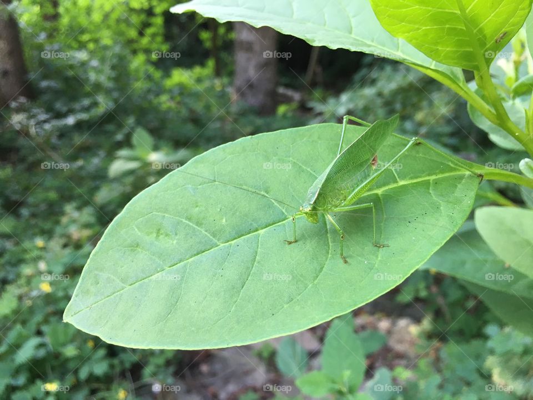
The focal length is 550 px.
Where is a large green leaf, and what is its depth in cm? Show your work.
Pixel: (244, 251)
Endpoints: (66, 307), (477, 182)
Size in pixels = √((477 - 66)² + (307 - 182)²) = 430 px
Actual size ≈ 13.0 cm
Depth = focal length · actual size / size in pixels = 550 · 13.0 / 430 = 16.6 cm
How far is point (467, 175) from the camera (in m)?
0.185
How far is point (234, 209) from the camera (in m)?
0.176
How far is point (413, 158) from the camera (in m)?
0.191
